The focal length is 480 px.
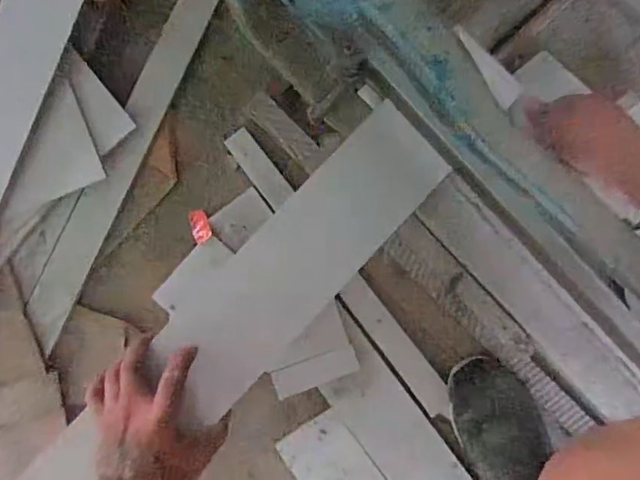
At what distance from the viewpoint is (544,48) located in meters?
0.544

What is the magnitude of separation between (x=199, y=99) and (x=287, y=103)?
11.0 cm

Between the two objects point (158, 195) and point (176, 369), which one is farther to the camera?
point (158, 195)

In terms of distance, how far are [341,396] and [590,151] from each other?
37.2 cm

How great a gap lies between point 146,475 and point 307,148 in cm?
35.7

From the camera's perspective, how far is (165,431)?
1.375 feet

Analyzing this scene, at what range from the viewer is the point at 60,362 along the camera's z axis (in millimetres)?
579

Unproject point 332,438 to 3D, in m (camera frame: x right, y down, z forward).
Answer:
(0.016, 0.239, 0.580)

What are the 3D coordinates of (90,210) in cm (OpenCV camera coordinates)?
(-27.0, -3.4, 56.9)

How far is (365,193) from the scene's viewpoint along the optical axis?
55.0 centimetres

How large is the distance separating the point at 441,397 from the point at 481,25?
0.434 metres

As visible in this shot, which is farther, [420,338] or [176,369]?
[420,338]

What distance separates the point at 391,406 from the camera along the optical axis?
58.0 cm

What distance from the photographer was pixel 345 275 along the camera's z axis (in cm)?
56.0

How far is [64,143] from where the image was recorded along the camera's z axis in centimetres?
53.1

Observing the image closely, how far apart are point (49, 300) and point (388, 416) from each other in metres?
0.428

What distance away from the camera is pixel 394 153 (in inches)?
21.40

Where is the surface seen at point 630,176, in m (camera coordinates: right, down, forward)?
(0.256, -0.053, 0.397)

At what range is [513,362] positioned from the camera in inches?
21.61

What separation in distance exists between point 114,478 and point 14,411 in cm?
25.9

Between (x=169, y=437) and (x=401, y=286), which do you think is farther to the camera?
(x=401, y=286)
